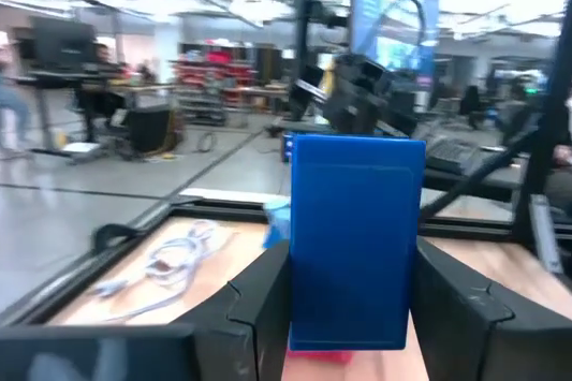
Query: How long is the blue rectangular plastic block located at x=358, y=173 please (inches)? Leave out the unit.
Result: 2.3
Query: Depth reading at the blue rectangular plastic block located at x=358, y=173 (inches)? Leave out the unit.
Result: 3.5
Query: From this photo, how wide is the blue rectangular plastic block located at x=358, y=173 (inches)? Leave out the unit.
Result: 1.3
